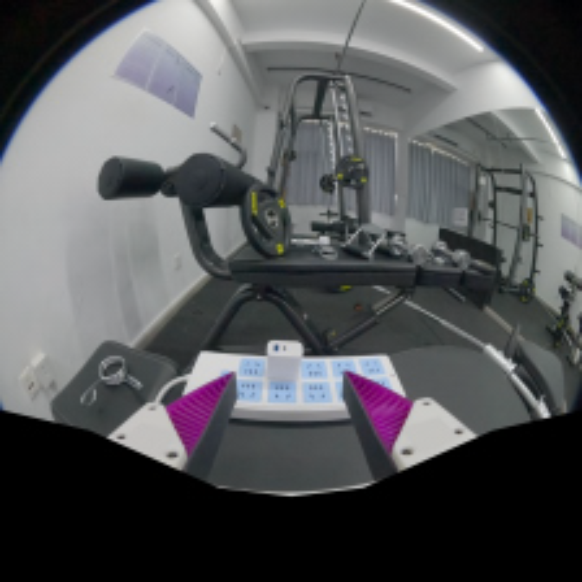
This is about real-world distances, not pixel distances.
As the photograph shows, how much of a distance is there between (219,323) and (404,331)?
1224mm

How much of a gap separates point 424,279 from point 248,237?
0.642m

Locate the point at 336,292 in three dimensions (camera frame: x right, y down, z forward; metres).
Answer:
(0.405, 0.019, 2.015)

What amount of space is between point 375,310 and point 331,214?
102.79 inches

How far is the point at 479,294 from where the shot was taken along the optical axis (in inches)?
72.31

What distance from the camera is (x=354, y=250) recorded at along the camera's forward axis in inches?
32.18

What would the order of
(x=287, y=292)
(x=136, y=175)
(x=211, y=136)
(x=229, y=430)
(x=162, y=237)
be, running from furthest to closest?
(x=211, y=136) > (x=162, y=237) > (x=287, y=292) > (x=136, y=175) > (x=229, y=430)

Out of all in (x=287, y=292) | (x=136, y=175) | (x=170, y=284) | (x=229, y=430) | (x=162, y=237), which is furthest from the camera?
(x=170, y=284)

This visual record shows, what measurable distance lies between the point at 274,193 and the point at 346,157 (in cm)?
143.3

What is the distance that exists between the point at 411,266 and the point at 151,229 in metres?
1.323

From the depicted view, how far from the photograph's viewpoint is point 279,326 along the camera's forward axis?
1471mm

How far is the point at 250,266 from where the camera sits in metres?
0.702

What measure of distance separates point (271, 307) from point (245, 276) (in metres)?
0.999

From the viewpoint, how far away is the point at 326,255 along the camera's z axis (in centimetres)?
73.6

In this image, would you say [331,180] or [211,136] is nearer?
[211,136]

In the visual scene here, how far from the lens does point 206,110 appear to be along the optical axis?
54.50 inches

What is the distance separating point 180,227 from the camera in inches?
57.31

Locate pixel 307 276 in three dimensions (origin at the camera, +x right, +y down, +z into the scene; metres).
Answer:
(0.051, -0.042, 0.700)

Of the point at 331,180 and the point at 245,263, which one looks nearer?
the point at 245,263

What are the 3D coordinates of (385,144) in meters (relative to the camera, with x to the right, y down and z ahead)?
(1.898, -2.930, 3.565)

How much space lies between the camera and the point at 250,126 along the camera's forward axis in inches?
111.66

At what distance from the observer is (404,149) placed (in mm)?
3473

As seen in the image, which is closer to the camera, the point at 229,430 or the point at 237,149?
the point at 229,430
